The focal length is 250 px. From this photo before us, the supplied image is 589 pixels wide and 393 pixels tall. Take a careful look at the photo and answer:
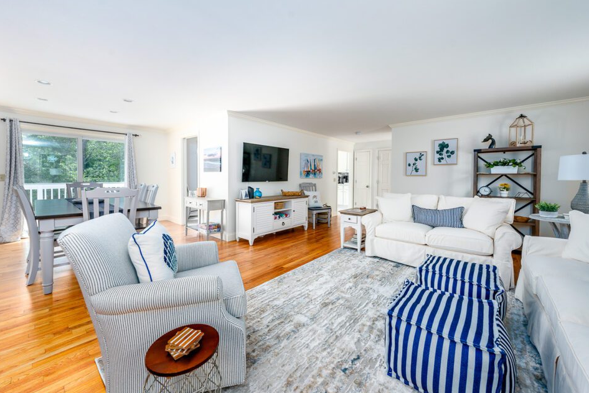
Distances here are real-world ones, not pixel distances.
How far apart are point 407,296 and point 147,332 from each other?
4.79ft

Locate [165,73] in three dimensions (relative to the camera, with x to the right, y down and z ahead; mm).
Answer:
(-1402, -1352, 2744)

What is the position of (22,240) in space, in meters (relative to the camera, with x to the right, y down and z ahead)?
(-4.62, 0.75, 4.36)

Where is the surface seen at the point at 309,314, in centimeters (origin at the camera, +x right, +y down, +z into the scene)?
(13, 97, 210)

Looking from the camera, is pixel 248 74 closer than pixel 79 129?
Yes

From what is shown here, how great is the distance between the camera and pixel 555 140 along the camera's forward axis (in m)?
3.76

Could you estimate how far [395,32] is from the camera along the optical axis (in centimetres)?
194

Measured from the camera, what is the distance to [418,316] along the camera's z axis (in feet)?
4.52

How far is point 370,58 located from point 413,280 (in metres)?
2.33

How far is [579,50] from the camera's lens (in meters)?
2.20

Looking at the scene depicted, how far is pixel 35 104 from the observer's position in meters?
3.99

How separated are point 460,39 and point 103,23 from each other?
2783mm

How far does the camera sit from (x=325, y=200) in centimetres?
683

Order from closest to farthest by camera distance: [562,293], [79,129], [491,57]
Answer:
[562,293]
[491,57]
[79,129]

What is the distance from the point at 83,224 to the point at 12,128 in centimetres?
483

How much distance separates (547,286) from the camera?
155cm

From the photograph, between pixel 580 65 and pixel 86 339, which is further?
pixel 580 65

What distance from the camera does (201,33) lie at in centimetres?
199

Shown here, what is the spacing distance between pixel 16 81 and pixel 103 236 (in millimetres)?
3249

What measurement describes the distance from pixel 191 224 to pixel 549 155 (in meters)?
6.39

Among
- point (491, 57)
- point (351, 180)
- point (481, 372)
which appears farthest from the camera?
point (351, 180)

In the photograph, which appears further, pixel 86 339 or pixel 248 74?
pixel 248 74

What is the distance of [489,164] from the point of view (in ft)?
13.3
